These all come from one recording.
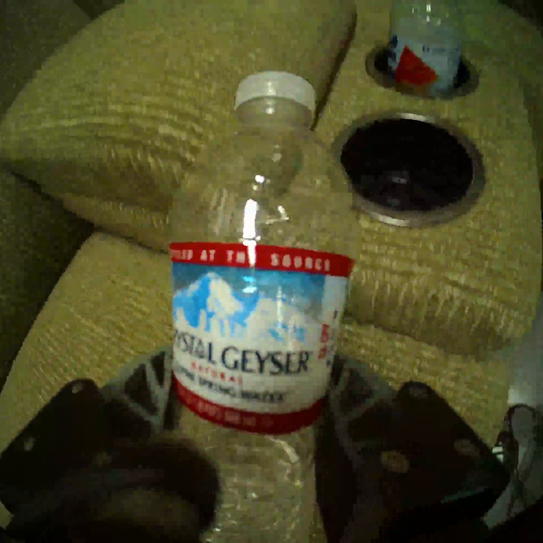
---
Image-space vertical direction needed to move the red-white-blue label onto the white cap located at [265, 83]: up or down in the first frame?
up

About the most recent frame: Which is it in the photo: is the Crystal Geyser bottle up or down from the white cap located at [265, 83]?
down

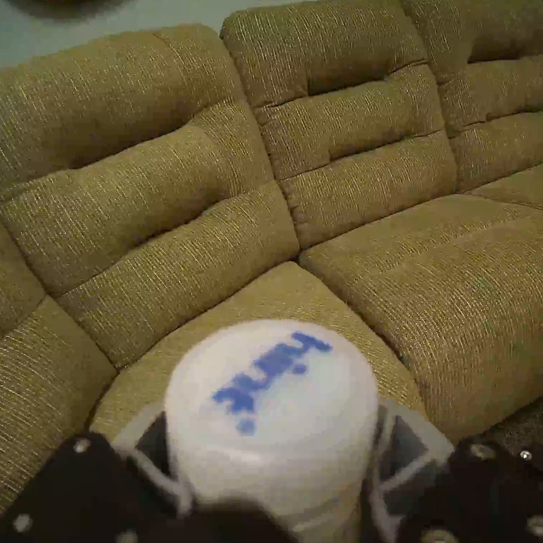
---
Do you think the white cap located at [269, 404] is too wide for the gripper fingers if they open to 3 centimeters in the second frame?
Yes.

